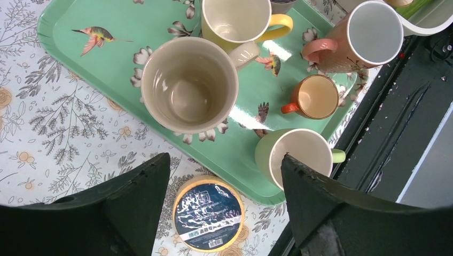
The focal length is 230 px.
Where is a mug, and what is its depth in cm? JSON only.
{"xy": [360, 45], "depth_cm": 33.2}
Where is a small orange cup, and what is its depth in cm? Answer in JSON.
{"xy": [313, 101], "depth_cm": 33.3}
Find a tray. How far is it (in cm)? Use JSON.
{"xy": [145, 21], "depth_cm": 34.6}
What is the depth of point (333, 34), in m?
0.311
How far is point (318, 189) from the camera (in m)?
0.089
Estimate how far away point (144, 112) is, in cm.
34.6
